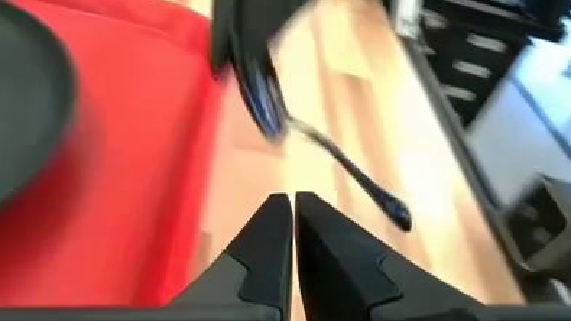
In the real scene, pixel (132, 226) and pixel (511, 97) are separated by two thousand six hundred seventy millimetres, point to point.
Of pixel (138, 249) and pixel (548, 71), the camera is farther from pixel (548, 71).
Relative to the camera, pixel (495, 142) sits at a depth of two thousand one hundred fifty-six millimetres.
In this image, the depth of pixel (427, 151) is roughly three hundred seventy-six millimetres.
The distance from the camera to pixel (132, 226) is two hundred thirty-nine millimetres.
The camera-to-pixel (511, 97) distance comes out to two thousand five hundred fifty-eight millimetres.
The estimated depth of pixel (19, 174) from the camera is two hundred sixteen millimetres.
